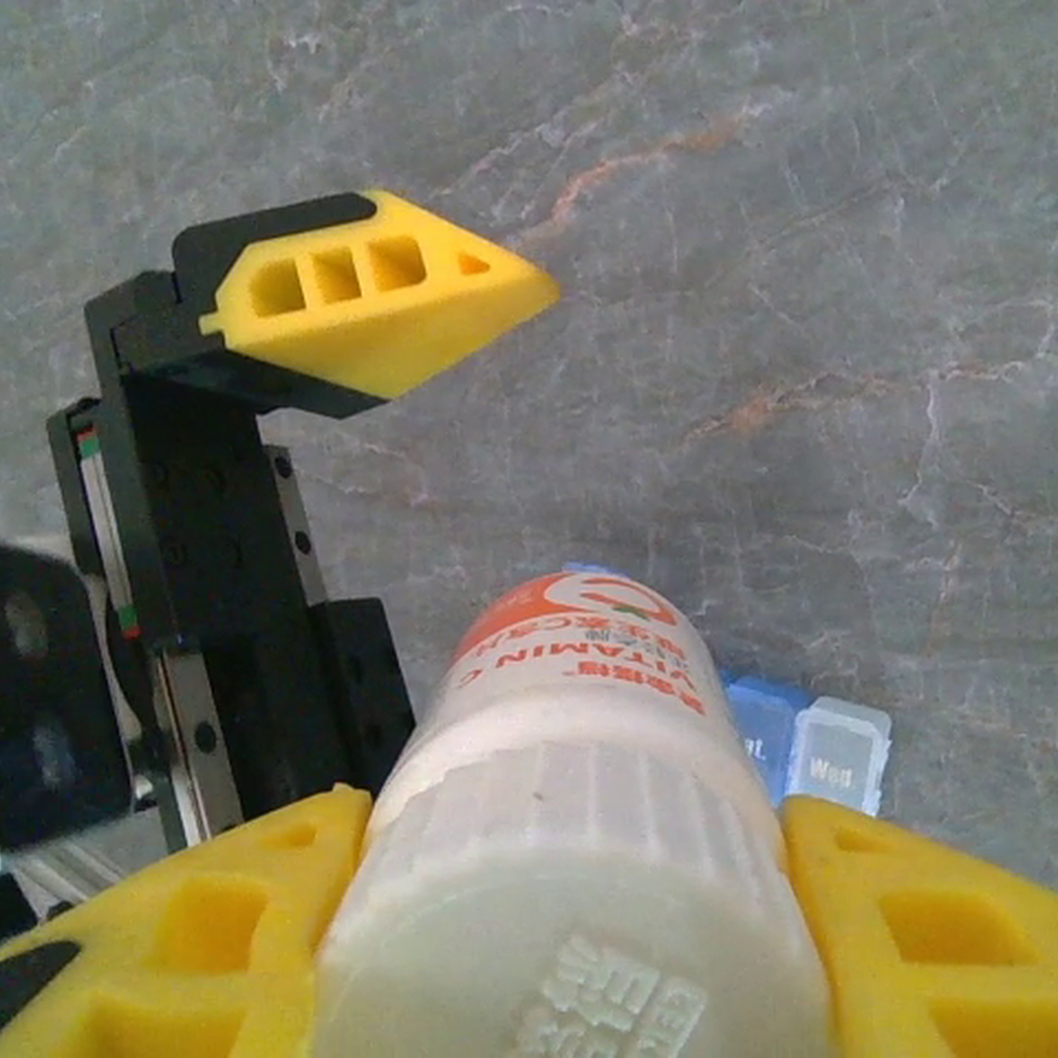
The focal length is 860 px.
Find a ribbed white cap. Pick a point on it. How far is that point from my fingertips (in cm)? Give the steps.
Where the fingertips would meet: pixel (589, 845), depth: about 9.3 cm
Ribbed white cap: pixel (565, 902), depth: about 6.1 cm
Forward = object depth - fingertip depth = 6.1 - 9.3 = -3.2 cm
Right of the fingertips: about -0.2 cm
Down from the fingertips: about -0.8 cm
Distance = sqrt(forward^2 + right^2 + down^2) = sqrt((-3.2)^2 + (-0.2)^2 + (-0.8)^2) = 3.3 cm
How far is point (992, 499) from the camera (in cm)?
27.3
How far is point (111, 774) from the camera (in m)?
0.12
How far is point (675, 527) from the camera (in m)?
0.33
